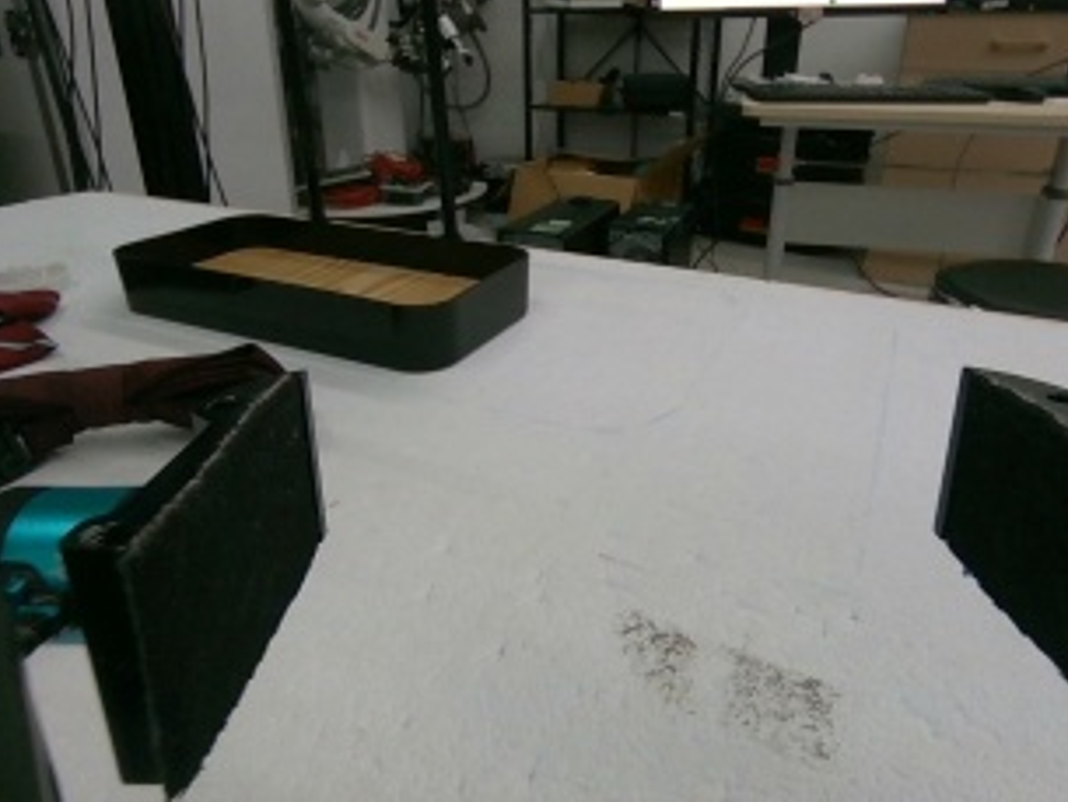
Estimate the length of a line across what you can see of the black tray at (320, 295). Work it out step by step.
Physical size: about 19.9 cm
Edges: (118, 265), (518, 316)
Apparent size = sqrt((518 - 118)^2 + (316 - 265)^2) = 403 px
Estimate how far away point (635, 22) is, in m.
3.150
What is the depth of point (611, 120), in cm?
324.0
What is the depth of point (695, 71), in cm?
286.3
